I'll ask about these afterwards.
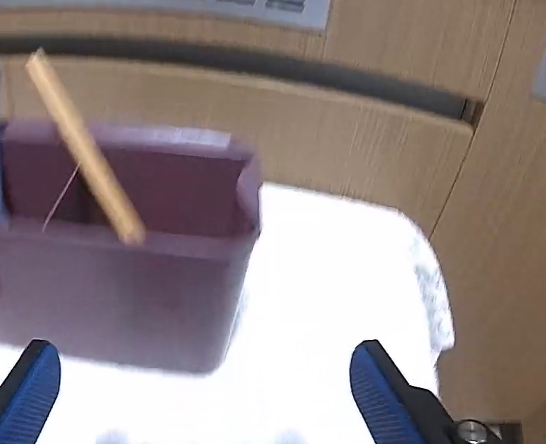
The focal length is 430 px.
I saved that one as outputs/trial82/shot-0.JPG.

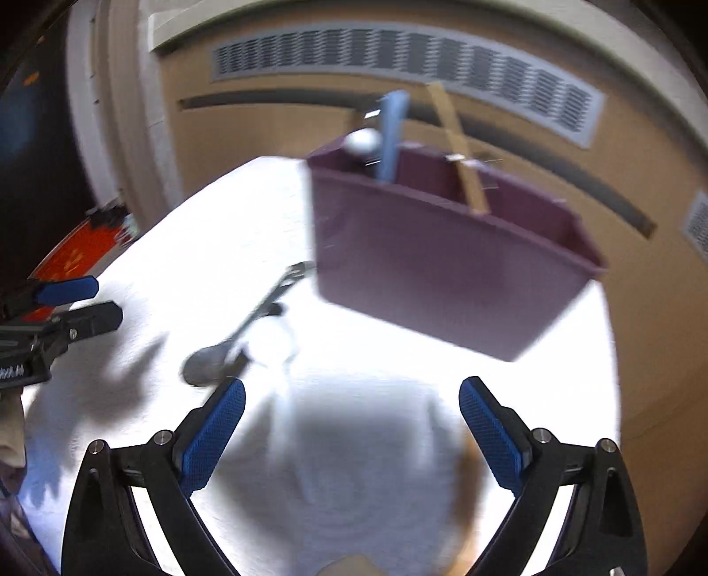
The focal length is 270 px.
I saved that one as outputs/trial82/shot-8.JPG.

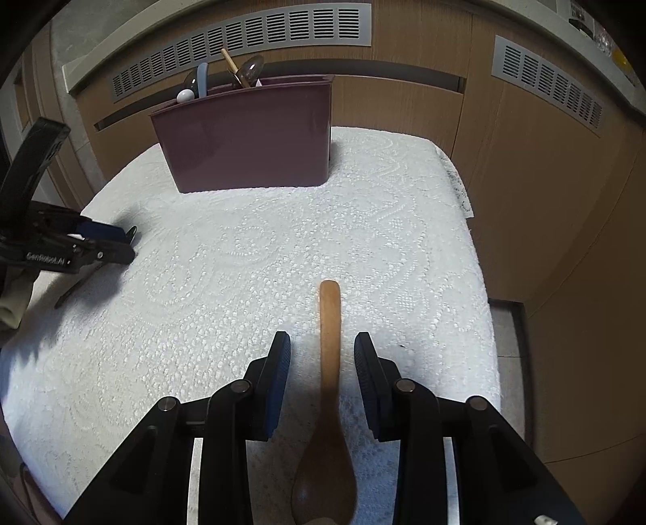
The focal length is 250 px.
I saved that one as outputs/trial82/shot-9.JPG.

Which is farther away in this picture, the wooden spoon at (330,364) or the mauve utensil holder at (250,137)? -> mauve utensil holder
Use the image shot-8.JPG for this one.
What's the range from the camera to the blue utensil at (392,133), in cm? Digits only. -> 15.5
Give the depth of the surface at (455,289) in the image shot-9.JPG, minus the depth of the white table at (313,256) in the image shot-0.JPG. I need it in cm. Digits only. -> -17.2
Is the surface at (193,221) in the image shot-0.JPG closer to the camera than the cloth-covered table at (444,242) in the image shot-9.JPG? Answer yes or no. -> No
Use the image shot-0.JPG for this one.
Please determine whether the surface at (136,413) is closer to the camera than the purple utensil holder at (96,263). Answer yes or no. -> No
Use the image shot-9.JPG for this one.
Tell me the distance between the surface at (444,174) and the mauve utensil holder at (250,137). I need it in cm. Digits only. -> 22.2
